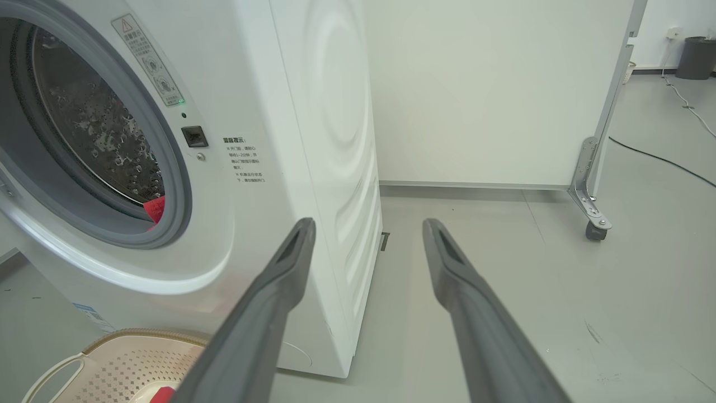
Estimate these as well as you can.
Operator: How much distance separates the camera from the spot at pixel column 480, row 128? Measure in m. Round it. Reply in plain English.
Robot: The distance between the camera and the spot at pixel column 480, row 128 comes out to 0.80 meters.
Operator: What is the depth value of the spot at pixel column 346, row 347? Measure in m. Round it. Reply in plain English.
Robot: From the lens, the spot at pixel column 346, row 347 is about 0.48 meters away.
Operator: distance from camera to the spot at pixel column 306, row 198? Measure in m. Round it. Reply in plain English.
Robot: The camera sees the spot at pixel column 306, row 198 at a depth of 0.31 meters.
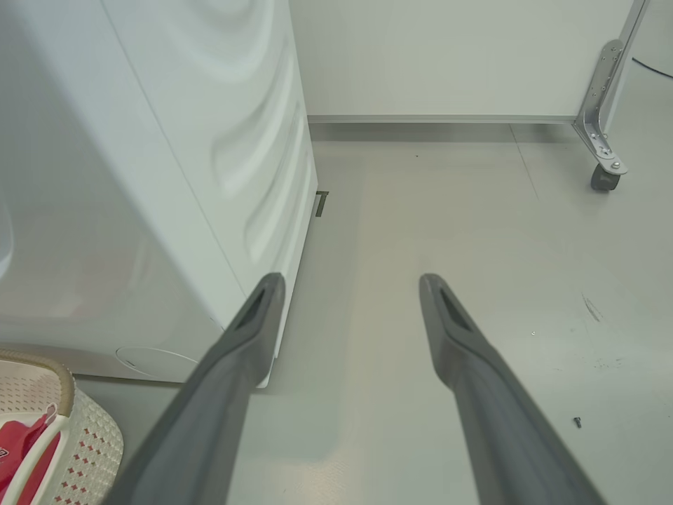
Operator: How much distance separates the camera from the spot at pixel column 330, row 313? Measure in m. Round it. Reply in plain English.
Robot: The distance between the camera and the spot at pixel column 330, row 313 comes out to 0.56 meters.
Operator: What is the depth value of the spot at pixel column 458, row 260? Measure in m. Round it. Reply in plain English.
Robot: From the lens, the spot at pixel column 458, row 260 is about 0.62 meters away.
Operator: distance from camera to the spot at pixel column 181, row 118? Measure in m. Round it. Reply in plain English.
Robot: The camera sees the spot at pixel column 181, row 118 at a depth of 0.26 meters.
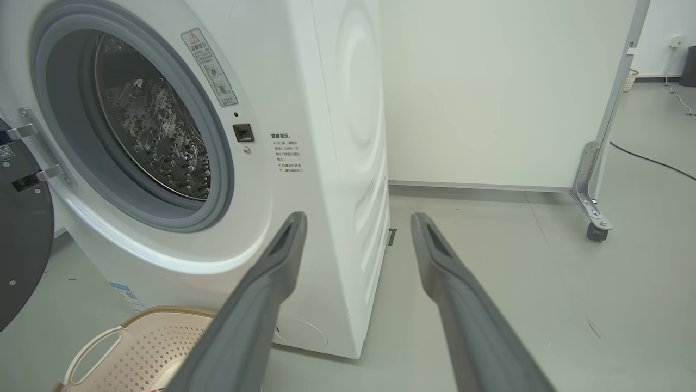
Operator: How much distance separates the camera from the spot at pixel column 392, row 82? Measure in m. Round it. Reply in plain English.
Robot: The distance between the camera and the spot at pixel column 392, row 82 comes out to 0.81 meters.
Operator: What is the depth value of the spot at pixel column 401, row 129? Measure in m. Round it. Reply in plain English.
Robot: From the lens, the spot at pixel column 401, row 129 is about 0.89 meters away.
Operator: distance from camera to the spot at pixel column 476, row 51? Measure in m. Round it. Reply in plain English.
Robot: The camera sees the spot at pixel column 476, row 51 at a depth of 0.71 meters.
